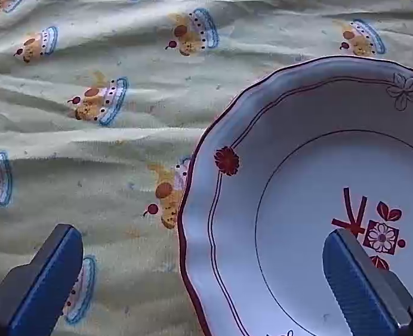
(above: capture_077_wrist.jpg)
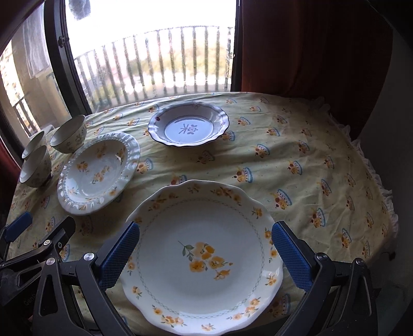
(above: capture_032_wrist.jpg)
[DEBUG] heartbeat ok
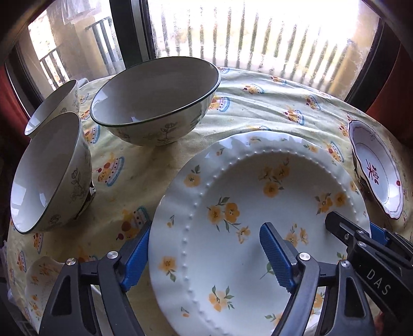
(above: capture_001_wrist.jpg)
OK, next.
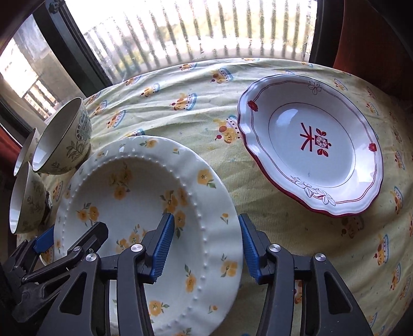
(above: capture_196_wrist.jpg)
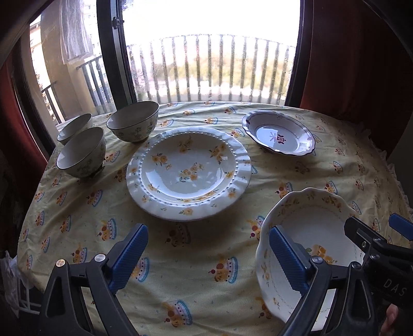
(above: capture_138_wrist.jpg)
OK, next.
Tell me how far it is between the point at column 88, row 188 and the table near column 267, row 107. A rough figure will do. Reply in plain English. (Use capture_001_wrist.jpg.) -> Close to 24cm.
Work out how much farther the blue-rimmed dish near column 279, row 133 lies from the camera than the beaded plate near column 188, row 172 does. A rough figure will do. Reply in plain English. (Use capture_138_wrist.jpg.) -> That's about 7cm.
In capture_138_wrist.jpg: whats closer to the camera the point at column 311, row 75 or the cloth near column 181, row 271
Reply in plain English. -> It's the cloth near column 181, row 271.
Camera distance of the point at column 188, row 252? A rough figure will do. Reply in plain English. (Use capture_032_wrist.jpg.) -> Approximately 20cm.
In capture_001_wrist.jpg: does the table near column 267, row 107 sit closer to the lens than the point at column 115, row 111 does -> No
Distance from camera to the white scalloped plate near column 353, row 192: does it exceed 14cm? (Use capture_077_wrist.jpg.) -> Yes
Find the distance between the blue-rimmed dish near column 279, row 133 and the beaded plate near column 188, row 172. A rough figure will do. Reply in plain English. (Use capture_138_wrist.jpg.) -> Looks like 24cm.
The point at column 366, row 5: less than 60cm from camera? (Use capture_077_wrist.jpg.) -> Yes
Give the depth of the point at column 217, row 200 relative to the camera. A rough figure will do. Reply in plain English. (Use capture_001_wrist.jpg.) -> The camera is 12cm from the point at column 217, row 200.
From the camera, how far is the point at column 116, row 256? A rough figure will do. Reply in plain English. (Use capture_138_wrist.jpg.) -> Depth: 7cm.
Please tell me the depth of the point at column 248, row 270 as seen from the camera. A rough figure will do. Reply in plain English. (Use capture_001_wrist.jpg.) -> Approximately 11cm.
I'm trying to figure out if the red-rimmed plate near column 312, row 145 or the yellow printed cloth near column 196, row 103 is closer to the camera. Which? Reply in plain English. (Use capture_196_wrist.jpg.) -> The red-rimmed plate sits closer.
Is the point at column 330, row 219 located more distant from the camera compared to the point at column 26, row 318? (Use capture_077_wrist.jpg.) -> Yes
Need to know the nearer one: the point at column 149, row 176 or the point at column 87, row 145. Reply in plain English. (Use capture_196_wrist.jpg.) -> The point at column 149, row 176 is closer.
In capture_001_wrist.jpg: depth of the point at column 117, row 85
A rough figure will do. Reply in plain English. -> The camera is 13cm from the point at column 117, row 85.
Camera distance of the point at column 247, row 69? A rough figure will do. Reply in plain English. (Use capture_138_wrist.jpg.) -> That's 52cm.
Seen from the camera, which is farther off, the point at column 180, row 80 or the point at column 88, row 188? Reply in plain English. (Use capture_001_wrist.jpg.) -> The point at column 180, row 80 sits farther back.
